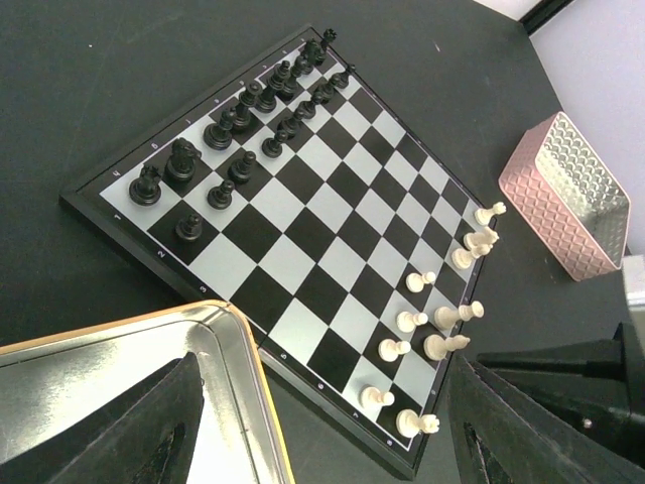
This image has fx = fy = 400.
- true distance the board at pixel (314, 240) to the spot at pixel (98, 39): 20.7 centimeters
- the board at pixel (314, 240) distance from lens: 28.9 centimeters
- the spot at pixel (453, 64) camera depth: 53.6 centimeters
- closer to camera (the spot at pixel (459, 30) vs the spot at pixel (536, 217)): The spot at pixel (536, 217)
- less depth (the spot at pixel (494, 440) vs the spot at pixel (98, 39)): The spot at pixel (494, 440)
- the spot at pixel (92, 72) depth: 26.2 centimeters
